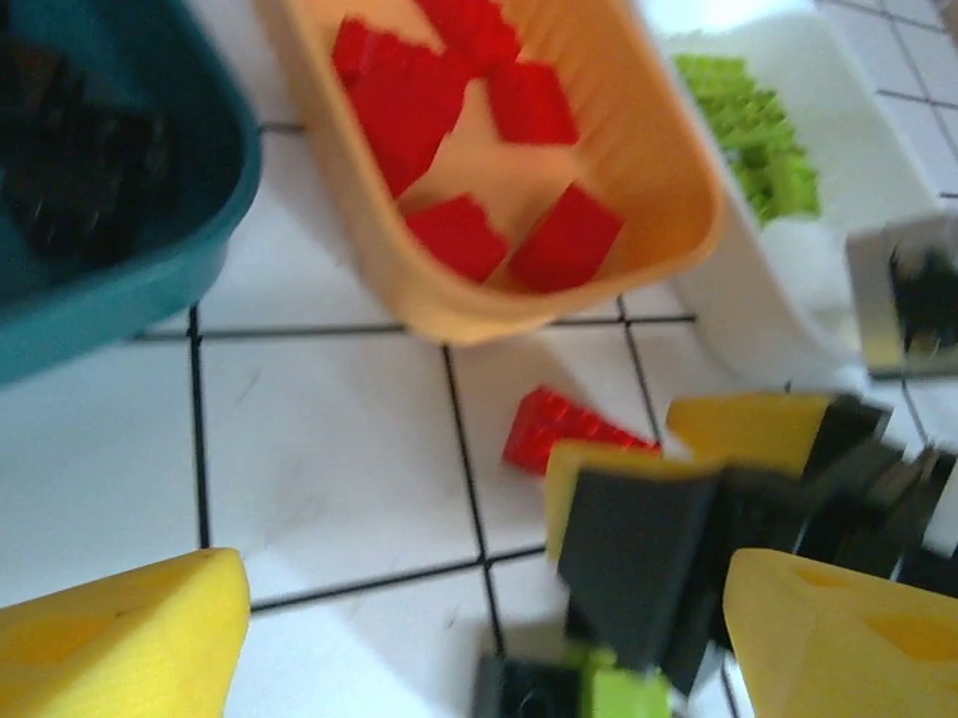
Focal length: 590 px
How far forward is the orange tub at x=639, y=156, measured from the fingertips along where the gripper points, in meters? Approximately 0.232 m.
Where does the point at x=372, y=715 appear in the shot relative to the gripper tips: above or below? In the shot, the point at x=372, y=715 is below the gripper tips.
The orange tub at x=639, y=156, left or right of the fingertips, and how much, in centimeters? 7.7 cm right.
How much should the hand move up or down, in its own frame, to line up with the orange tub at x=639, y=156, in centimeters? It's 3.5 cm up in the gripper's frame.
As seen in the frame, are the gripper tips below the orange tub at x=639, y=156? Yes.
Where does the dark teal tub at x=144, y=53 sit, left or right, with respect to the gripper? Left, no doubt.
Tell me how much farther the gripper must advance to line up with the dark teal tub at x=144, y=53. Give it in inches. Estimated 7.2 in.
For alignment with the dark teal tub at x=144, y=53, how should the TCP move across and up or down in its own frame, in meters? Go 0.129 m left and 0.079 m up.
